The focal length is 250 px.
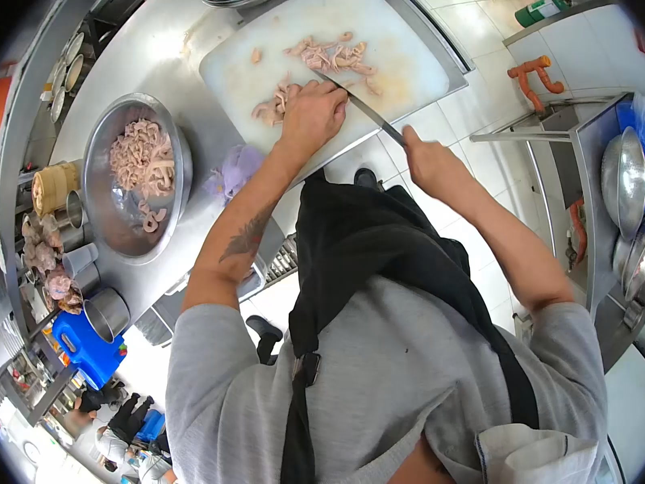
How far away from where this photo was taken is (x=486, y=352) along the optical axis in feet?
0.569

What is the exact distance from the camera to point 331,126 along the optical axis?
35.0cm

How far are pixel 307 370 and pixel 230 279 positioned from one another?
0.712 ft

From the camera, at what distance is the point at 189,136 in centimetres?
43.7

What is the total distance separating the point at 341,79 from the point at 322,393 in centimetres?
45.5

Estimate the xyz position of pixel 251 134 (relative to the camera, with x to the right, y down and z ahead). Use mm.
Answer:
(-133, -202, 422)

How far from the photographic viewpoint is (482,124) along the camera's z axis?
1.141 m

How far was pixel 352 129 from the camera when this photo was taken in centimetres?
40.9

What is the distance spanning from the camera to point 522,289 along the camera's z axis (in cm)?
25.6

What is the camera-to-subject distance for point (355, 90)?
1.229 feet

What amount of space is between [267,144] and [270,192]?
132 millimetres

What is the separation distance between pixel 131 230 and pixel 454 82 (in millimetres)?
820

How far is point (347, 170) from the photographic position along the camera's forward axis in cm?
127.9

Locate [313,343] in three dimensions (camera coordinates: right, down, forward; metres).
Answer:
(-0.008, 0.087, 0.200)

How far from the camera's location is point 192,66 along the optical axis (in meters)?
0.467

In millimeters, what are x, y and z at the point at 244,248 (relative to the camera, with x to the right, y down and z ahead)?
(-113, 8, 347)

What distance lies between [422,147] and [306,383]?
1.075 feet
